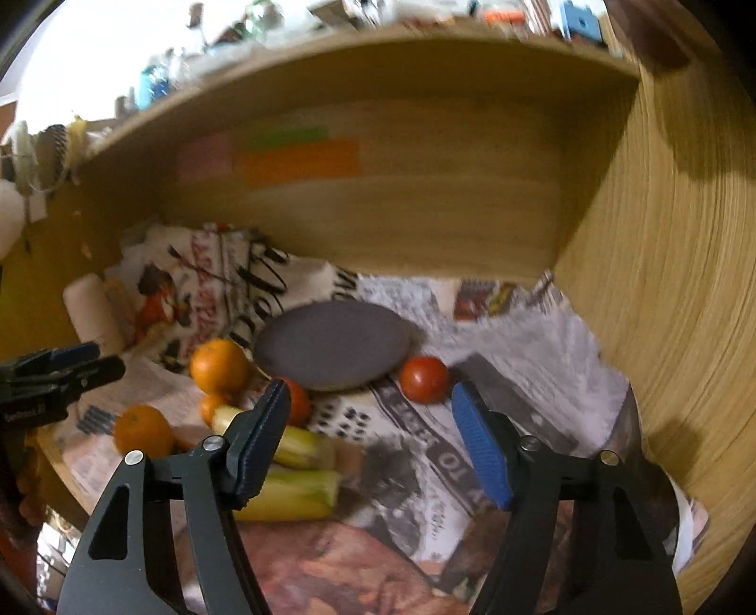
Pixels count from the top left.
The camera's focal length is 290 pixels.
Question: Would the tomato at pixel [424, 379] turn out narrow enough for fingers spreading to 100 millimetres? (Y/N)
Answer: Y.

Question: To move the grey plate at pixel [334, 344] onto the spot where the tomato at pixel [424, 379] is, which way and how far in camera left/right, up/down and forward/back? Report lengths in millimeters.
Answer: Right: 96 millimetres, down: 23 millimetres, back: 98 millimetres.

